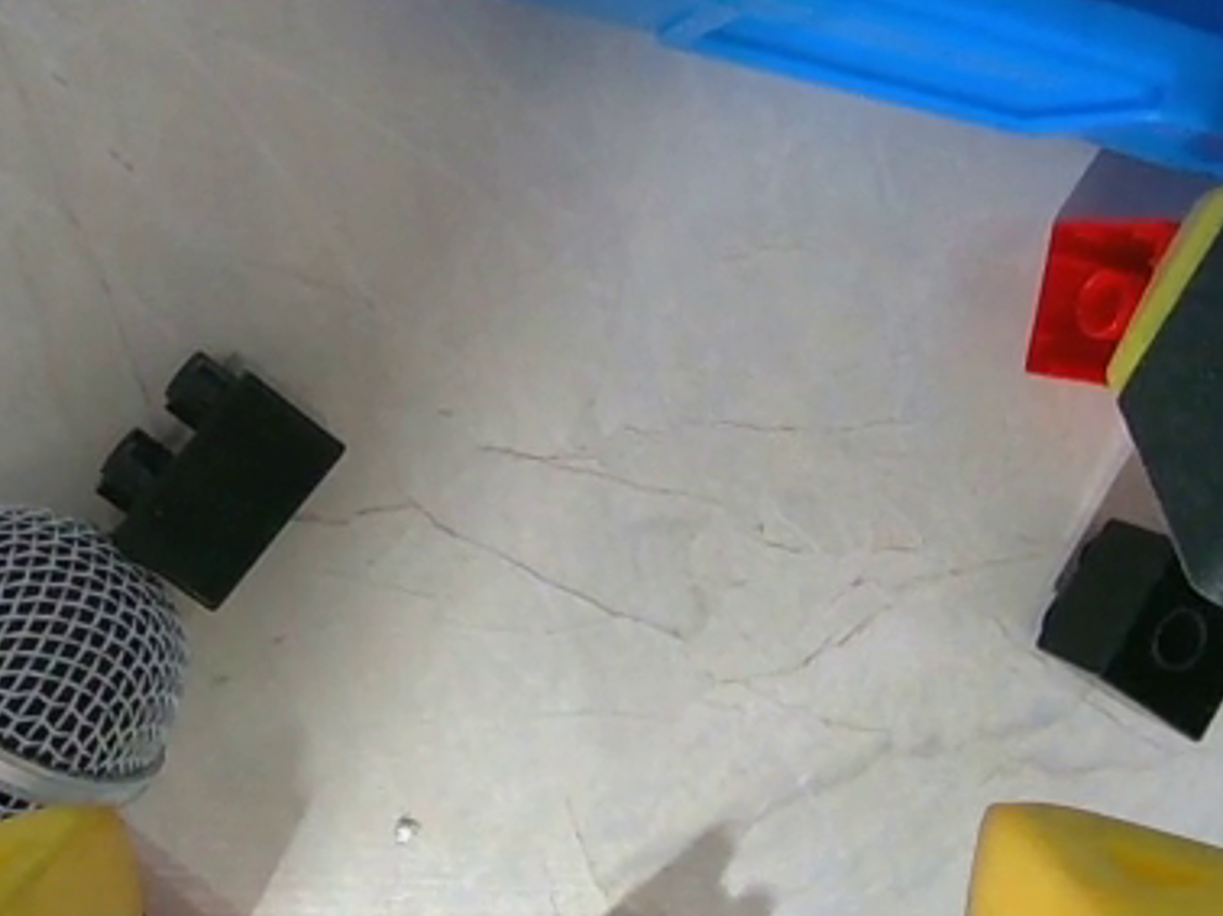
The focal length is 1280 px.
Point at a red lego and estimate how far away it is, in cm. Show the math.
Location: (1101, 260)
Edges: (1084, 380), (1116, 221)
Size in pixels = √((1116 - 1084)² + (380 - 221)²) = 162 px
Physical size ≈ 3.1 cm
Depth = focal length · physical size / size in pixels = 1280 · 3.1 / 162 = 24.5 cm
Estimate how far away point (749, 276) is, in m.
0.239
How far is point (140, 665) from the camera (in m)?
0.177
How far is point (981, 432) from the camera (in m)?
0.258
